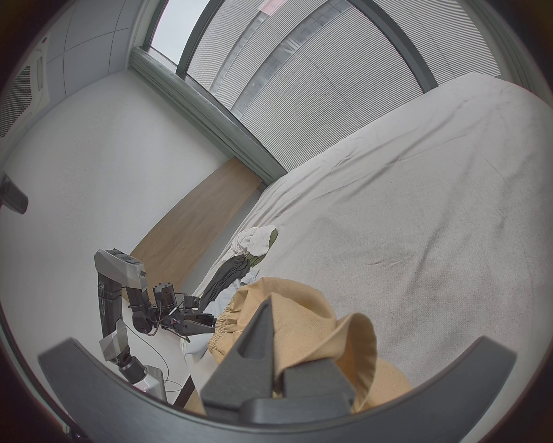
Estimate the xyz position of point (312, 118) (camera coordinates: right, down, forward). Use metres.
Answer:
(0.286, -0.801, 0.990)

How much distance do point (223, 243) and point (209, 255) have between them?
149 millimetres

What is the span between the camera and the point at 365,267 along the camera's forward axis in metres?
0.236

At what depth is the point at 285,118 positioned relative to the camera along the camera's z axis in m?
1.079

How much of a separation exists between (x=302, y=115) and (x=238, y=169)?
76.4 centimetres

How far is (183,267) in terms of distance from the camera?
2.911 feet

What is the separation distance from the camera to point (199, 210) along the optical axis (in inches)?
42.10

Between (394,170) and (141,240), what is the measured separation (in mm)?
1314

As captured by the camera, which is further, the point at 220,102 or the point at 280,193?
the point at 220,102

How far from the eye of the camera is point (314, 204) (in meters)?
0.542

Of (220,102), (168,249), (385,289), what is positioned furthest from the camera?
(220,102)

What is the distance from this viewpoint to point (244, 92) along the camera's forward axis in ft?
3.382

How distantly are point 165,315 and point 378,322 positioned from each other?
454 millimetres

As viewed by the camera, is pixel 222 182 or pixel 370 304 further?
pixel 222 182

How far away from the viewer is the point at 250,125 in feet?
4.088

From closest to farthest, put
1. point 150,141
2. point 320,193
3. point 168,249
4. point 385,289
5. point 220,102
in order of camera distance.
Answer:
point 385,289
point 320,193
point 168,249
point 150,141
point 220,102

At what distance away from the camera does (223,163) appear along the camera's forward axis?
4.657 ft

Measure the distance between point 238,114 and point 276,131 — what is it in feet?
1.426

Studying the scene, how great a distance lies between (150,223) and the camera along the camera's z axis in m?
0.872

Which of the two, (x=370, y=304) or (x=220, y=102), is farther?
(x=220, y=102)

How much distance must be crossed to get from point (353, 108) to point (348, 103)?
0.047m

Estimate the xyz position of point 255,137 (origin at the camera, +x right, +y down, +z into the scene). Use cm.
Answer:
(-19.0, -82.0, 131.7)

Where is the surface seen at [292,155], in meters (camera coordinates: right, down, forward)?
(0.158, -0.611, 1.298)
